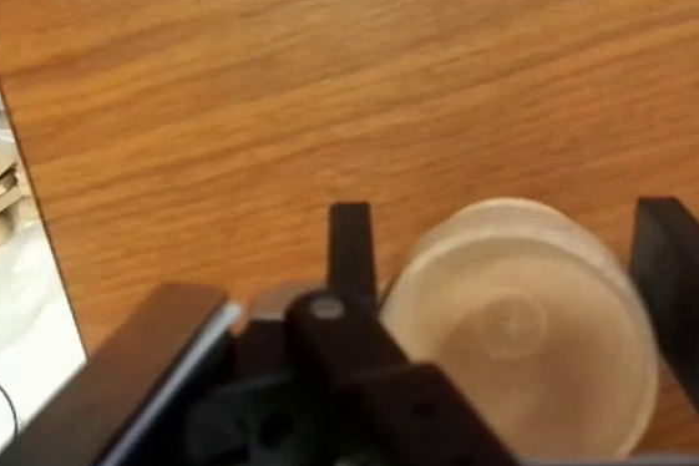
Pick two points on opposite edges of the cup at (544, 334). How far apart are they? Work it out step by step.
Real size ≈ 4.8 cm
Endpoints: (431, 231), (645, 427)
Size in the image = √((645 - 431)² + (427 - 231)²) = 290 px
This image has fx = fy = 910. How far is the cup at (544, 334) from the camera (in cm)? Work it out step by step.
Distance = focal length × real size / size in the image = 910 × 4.8 / 290 = 15.1 cm
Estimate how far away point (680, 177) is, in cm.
22.2
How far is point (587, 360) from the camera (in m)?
0.153
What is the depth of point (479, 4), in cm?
22.6
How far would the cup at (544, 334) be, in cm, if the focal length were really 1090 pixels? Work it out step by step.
Distance = focal length × real size / size in the image = 1090 × 4.8 / 290 = 18.0 cm
